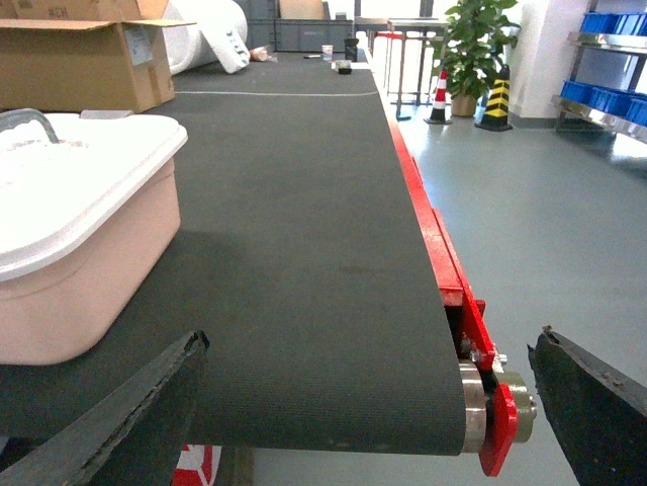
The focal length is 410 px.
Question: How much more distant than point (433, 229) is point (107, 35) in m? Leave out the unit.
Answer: 0.492

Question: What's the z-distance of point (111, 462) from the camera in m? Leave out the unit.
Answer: 0.068

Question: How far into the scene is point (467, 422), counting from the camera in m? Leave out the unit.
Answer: 0.375

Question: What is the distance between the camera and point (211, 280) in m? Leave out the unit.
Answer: 0.496

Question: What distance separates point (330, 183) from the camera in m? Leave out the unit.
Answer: 0.775

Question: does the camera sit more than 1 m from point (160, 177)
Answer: No.

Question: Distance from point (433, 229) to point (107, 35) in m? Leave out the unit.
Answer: 1.078

